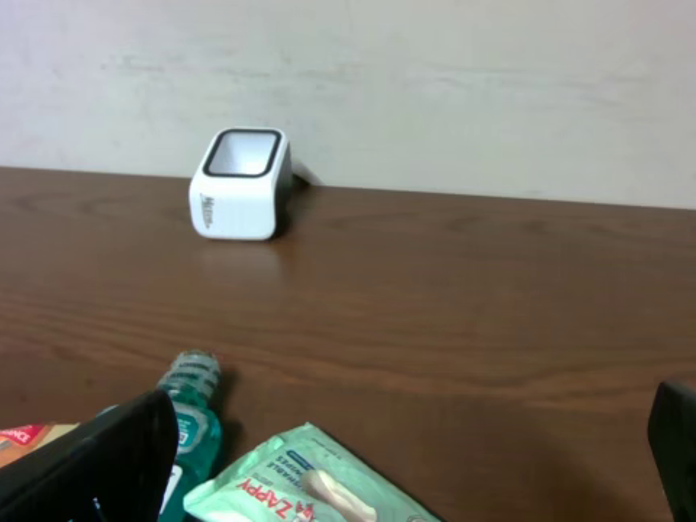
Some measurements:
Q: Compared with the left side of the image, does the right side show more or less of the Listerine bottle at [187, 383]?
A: Less
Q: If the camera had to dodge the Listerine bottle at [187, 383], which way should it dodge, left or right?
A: Right
